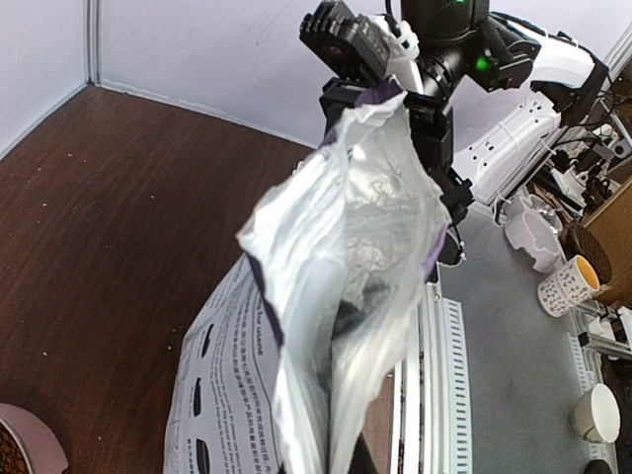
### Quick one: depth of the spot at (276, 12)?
20 in.

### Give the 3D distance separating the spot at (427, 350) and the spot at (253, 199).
14 in.

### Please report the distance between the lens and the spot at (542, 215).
31 in.

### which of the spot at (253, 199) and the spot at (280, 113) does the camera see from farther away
The spot at (280, 113).

